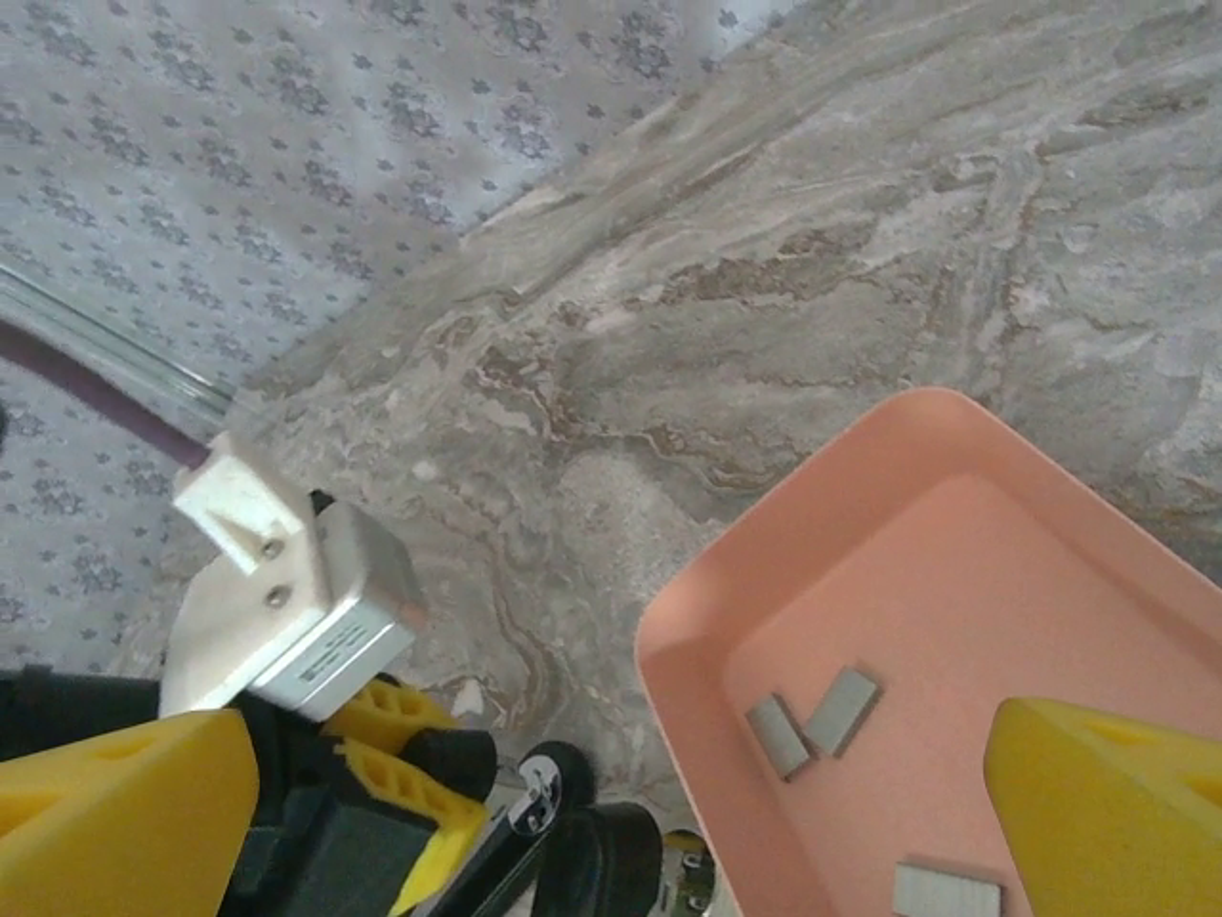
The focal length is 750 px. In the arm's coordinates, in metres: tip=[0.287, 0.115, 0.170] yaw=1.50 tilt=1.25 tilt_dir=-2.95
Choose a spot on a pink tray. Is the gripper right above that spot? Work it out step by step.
Pink tray: at (927, 554)
Spot straight below the gripper: (1009, 912)
Offset right in the picture ≈ 0.010 m (as if seen from straight overhead; perspective puts the point's pixel left of the landing spot)
Offset up in the picture ≈ 0.100 m
Picture right, in the arm's axes = (cos(yaw), sin(yaw)) = (cos(1.50), sin(1.50)) = (0.071, 0.997)
Picture up, in the arm's axes = (-sin(yaw), cos(yaw)) = (-0.997, 0.071)
Move = offset right · picture right + offset up · picture up = 0.010 · (0.071, 0.997) + 0.100 · (-0.997, 0.071) = (-0.099, 0.017) m
Goal = tip + move = (0.287, 0.115) + (-0.099, 0.017) = (0.188, 0.132) m
Length of the move = √((-0.099)² + 0.017²) = 0.100 m
Lined up (within 0.02 m)? 0.100 ≥ 0.02, so no
